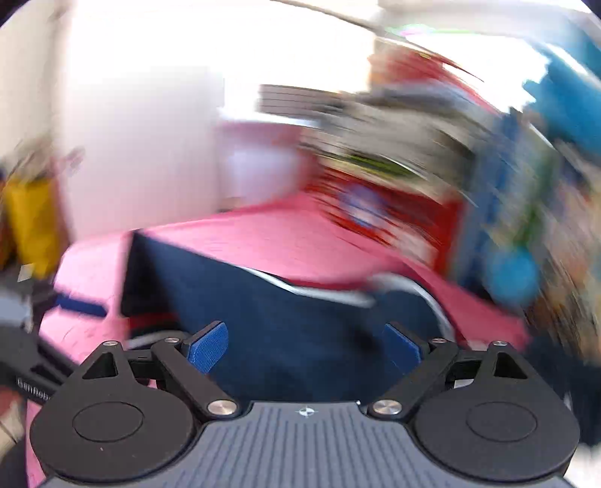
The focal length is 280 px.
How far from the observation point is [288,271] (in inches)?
15.64

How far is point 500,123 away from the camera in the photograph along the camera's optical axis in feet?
0.950

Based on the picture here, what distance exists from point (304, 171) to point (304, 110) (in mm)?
148

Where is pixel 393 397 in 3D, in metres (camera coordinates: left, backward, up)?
(-0.021, -0.060, -0.034)

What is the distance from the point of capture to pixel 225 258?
410 mm

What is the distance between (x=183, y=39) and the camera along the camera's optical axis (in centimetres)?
37.5

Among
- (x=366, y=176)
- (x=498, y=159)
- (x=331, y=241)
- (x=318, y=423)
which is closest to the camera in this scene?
(x=318, y=423)

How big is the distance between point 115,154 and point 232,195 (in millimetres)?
267

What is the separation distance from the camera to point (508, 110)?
273mm

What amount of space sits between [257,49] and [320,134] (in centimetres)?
24.1

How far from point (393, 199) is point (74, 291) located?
1.712 ft

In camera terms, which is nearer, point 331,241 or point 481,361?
point 481,361

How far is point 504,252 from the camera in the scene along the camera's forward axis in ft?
1.077

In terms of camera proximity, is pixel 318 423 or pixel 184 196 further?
pixel 184 196

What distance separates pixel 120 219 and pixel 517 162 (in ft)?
2.230

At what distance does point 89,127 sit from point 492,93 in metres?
0.785

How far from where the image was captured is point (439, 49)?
51.2 cm

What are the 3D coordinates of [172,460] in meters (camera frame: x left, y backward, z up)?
(0.025, -0.039, -0.038)

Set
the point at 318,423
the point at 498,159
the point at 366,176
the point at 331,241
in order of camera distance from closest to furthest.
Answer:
the point at 318,423, the point at 498,159, the point at 366,176, the point at 331,241

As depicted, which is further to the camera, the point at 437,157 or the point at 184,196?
the point at 184,196

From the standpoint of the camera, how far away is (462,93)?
32.4 centimetres

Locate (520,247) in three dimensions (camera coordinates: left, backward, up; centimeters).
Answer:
(-30.6, -31.8, 1.6)

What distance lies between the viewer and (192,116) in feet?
1.520
